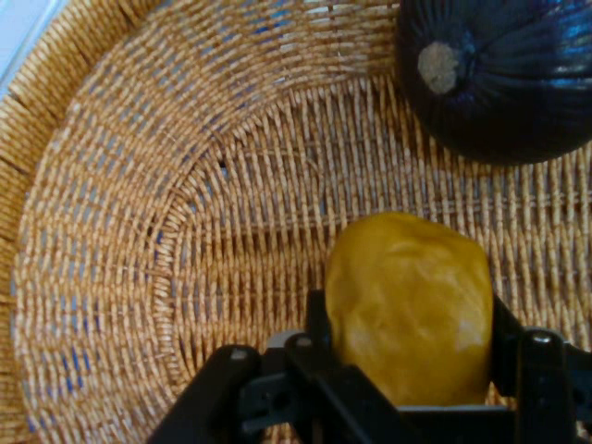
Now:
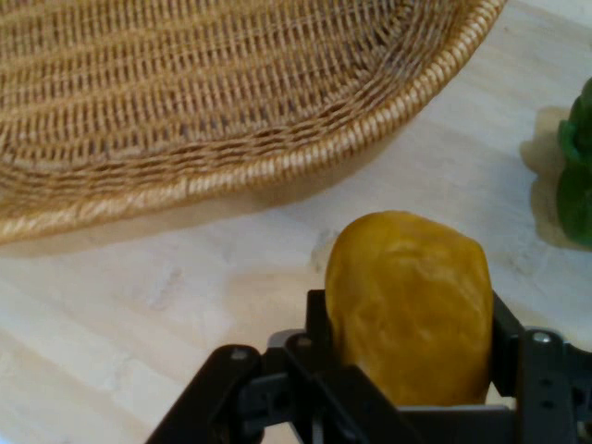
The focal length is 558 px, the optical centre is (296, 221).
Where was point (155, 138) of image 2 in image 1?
out of view
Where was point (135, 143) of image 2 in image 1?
out of view
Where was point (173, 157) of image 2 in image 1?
out of view
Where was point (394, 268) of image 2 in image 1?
moved
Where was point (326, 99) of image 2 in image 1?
out of view
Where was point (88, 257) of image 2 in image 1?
out of view
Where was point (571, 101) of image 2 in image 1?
out of view
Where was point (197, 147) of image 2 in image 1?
out of view
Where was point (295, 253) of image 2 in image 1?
out of view
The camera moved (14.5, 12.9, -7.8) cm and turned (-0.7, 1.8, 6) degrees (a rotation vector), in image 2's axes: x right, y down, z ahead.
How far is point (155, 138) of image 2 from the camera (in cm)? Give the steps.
In image 1: out of view, so can't triangulate
Depth by eye ≈ 29.0 cm
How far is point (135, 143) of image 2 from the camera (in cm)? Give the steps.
In image 1: out of view, so can't triangulate
Depth by eye ≈ 29.1 cm
